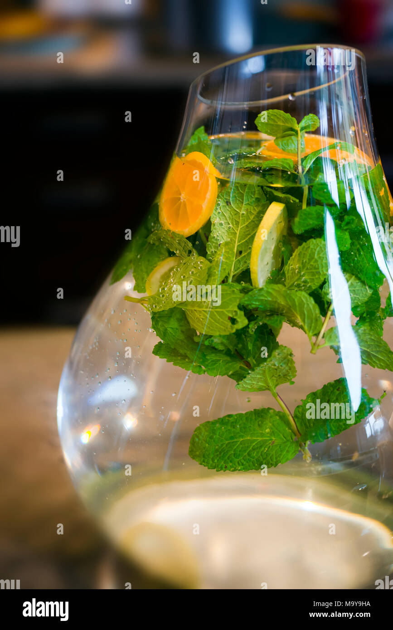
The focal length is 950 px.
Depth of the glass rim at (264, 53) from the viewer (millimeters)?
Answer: approx. 571 millimeters
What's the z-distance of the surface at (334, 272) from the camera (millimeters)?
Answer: approx. 528 millimeters
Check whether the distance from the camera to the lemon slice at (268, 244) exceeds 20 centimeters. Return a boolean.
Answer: true
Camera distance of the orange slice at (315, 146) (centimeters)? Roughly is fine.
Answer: approx. 56 centimeters
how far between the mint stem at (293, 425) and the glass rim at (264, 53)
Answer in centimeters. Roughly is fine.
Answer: approx. 22 centimeters
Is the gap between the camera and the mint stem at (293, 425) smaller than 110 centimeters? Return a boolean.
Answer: true
